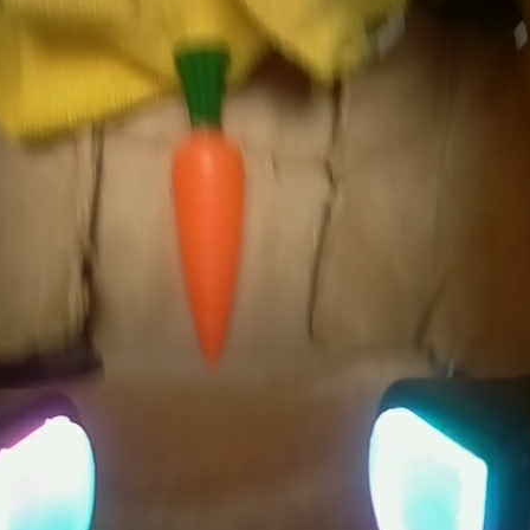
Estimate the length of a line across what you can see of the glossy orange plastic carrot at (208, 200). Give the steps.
Actual size ≈ 12.8 cm
Edge pixels: (208, 38), (208, 361)
Apparent size = 361 - 38 = 323 px
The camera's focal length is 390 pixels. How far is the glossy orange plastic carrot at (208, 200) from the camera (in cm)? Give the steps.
Depth = focal length × actual size / apparent size = 390 × 12.8 / 323 = 15.5 cm
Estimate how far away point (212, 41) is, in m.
0.139
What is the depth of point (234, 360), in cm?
17.4
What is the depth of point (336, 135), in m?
0.170
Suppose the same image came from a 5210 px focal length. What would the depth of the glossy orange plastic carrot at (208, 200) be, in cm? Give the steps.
Depth = focal length × actual size / apparent size = 5210 × 12.8 / 323 = 206.5 cm
